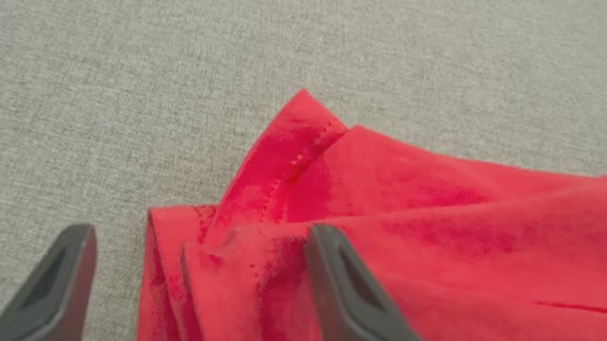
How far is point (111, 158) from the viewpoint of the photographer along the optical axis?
0.523ft

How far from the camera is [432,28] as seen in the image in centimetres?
27.6

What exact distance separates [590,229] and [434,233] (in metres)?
0.044

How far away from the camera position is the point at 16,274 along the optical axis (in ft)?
0.411

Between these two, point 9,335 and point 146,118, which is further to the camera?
point 146,118

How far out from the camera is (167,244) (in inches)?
5.31

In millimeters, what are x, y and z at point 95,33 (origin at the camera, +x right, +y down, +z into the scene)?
(-80, -54, 198)

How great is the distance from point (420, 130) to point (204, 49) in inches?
3.51

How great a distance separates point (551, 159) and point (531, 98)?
0.039m

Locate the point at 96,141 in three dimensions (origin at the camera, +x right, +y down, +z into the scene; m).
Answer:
(-0.066, -0.010, 0.162)

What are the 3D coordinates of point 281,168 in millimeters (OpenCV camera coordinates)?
(-6, -1, 148)

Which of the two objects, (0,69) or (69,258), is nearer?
(69,258)

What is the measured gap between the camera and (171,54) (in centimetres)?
20.3

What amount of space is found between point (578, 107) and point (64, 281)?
0.242m

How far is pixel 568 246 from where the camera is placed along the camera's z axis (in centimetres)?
14.8

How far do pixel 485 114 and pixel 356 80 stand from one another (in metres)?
0.054

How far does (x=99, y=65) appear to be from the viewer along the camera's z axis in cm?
18.6

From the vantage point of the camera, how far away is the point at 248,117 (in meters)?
0.192

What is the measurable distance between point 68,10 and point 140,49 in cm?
3.7

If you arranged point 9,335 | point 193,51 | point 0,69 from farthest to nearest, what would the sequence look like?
point 193,51
point 0,69
point 9,335

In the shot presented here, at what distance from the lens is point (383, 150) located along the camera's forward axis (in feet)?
0.503

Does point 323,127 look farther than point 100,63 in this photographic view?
No

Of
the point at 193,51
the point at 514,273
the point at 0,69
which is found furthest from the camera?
the point at 193,51
